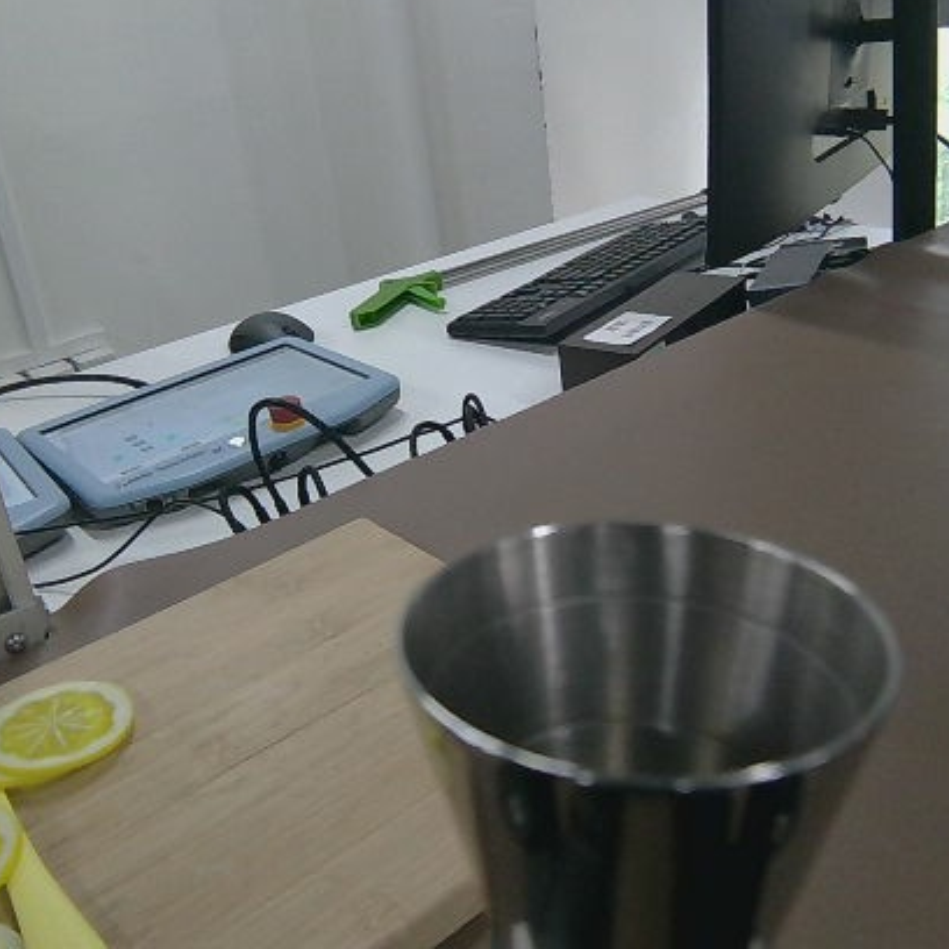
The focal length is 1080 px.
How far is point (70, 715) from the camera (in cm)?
43.9
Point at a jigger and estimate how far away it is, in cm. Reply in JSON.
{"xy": [612, 785], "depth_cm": 16.6}
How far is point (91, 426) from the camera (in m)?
0.992
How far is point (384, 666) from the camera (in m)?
0.464
